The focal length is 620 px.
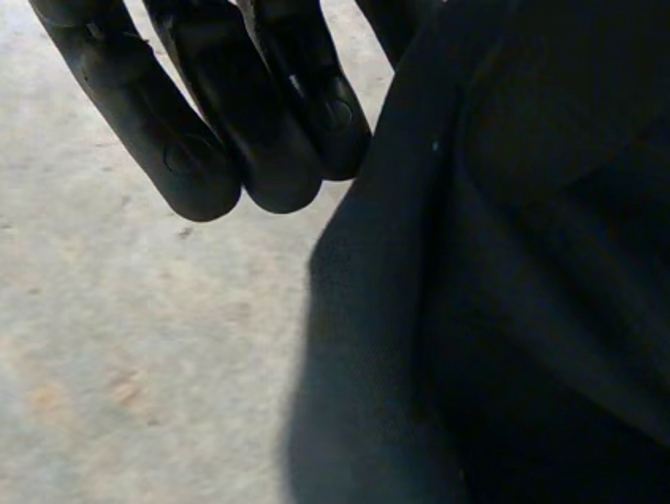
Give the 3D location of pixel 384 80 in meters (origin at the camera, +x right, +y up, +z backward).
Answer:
(0.047, 0.164, -0.585)

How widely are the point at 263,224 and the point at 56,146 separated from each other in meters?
0.192

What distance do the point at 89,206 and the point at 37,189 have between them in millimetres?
47

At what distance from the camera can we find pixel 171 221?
1.776 feet

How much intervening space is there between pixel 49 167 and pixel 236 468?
0.300 m

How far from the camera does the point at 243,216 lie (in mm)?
550

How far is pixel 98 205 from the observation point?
1.761 ft

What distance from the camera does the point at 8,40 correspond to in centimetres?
55.2

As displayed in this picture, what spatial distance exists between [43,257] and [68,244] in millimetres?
22

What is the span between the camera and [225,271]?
0.540 m

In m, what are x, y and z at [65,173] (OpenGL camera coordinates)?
(-0.232, 0.068, -0.539)

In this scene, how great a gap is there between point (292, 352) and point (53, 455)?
204mm

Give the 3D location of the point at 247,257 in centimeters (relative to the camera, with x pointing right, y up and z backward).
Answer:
(-7.5, -0.4, -54.4)

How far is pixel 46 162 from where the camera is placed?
0.538 metres

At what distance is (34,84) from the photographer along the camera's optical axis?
1.796 feet

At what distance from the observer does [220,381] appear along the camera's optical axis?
0.525 m

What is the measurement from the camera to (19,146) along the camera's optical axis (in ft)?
1.766

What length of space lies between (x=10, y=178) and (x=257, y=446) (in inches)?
12.16
